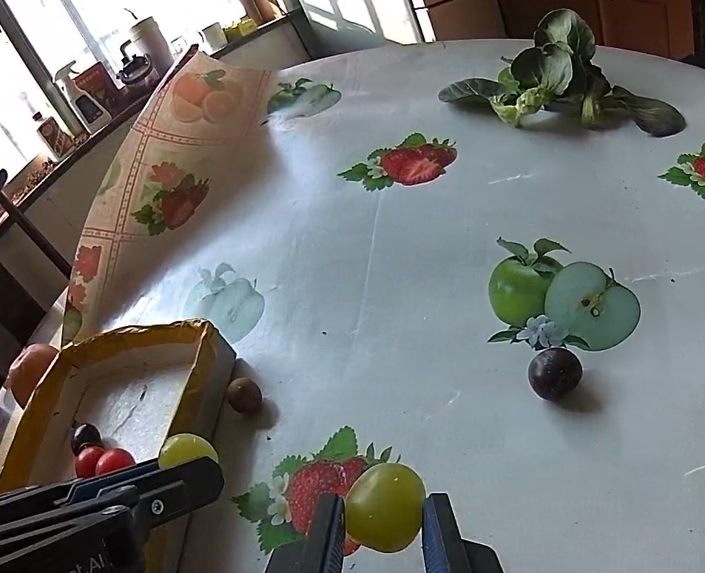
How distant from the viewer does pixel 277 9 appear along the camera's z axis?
158.0 centimetres

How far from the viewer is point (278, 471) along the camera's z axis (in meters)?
0.236

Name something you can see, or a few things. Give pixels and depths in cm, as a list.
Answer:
- box (213,367): 28.2 cm

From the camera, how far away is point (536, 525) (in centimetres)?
16.5

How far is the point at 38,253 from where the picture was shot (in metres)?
1.071

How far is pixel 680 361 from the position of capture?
0.625ft

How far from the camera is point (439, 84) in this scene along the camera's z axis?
42.5cm

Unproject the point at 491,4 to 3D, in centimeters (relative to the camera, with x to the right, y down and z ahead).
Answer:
(51.5, -117.1, 152.0)

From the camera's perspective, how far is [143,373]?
342mm

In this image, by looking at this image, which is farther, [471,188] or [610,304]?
[471,188]

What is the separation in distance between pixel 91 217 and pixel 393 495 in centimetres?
44.9

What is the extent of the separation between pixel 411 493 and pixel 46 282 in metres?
1.336

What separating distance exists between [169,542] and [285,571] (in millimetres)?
172

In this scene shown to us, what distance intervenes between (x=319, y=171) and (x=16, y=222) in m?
1.072

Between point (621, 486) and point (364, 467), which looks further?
point (364, 467)

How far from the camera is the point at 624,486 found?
0.160 metres

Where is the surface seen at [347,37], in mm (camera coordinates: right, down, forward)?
(-33, -956, 1542)
